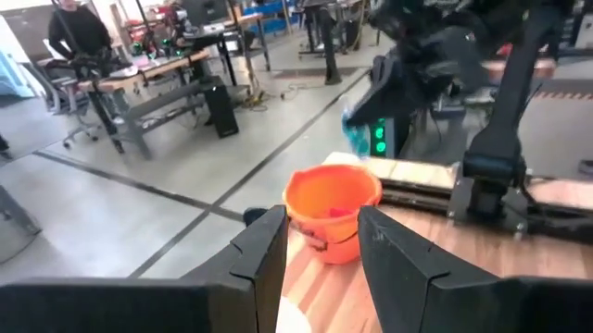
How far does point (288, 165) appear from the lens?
8.683 feet

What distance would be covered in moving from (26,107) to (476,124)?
713.6 centimetres

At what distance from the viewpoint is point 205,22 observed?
12.986 feet

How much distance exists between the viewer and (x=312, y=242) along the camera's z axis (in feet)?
1.659

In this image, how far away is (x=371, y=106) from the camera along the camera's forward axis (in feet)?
1.003

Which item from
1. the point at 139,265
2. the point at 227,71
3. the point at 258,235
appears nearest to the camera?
the point at 258,235

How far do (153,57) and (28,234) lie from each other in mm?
2243

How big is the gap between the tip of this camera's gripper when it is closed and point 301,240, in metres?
0.517

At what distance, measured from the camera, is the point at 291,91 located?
4471mm

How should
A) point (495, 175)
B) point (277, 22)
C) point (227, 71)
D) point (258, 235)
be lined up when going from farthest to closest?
point (277, 22), point (227, 71), point (495, 175), point (258, 235)

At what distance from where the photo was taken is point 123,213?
2.477 m

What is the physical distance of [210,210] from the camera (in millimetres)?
2278

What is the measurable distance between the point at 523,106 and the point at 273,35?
6.510 m

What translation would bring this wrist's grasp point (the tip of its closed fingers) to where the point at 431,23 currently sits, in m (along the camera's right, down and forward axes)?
(0.116, -0.157, 0.172)

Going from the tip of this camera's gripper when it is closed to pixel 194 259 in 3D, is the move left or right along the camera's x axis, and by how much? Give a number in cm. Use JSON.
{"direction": "left", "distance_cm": 65.5}

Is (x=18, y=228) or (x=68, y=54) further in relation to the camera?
(x=68, y=54)

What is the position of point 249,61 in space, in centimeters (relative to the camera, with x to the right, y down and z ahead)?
(-81.6, -180.7, 502.6)

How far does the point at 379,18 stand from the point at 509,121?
12.40 inches

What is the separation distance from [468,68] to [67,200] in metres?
3.518

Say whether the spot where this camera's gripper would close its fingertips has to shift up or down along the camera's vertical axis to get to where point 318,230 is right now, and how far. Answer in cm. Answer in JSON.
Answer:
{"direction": "down", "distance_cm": 7.7}

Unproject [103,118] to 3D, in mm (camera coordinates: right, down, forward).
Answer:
(-2247, -580, 3430)

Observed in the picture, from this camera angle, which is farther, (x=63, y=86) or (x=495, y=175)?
(x=63, y=86)

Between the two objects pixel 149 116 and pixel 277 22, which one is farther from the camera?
pixel 277 22

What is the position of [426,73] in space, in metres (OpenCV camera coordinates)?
(0.117, -0.088, 0.273)

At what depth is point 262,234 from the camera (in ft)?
0.260

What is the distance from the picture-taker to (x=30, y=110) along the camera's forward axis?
5.342 m

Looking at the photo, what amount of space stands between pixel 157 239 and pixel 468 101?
2553 millimetres
